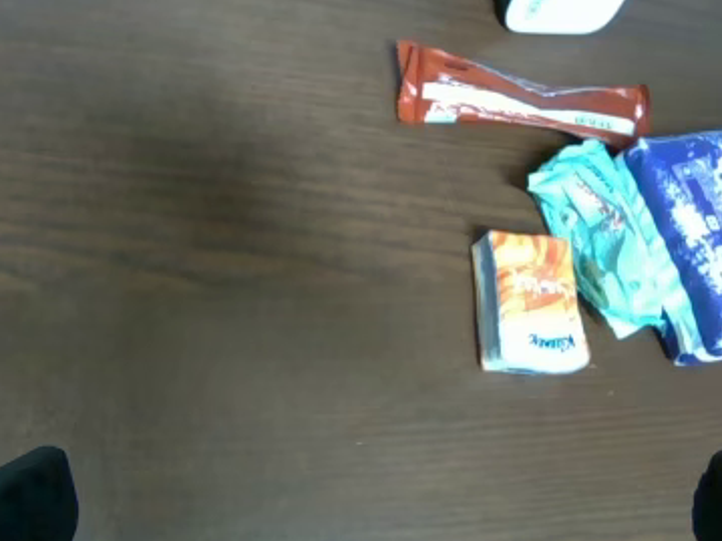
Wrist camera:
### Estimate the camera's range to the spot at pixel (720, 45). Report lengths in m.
about 0.498 m

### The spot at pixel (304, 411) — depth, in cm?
about 32.1 cm

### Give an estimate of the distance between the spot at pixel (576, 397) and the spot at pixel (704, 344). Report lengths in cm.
about 7.5 cm

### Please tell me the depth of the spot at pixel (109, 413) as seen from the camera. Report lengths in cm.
about 29.9 cm

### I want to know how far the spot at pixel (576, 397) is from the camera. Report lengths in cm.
about 36.0 cm

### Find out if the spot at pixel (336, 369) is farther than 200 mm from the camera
yes

